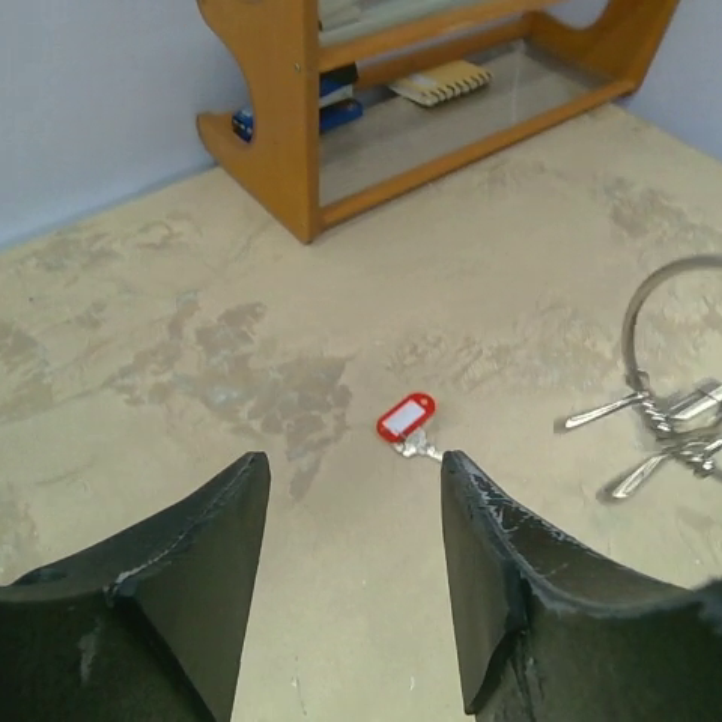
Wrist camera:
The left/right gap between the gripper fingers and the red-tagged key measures 1.2 inches right.
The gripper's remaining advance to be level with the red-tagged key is 6.9 inches.
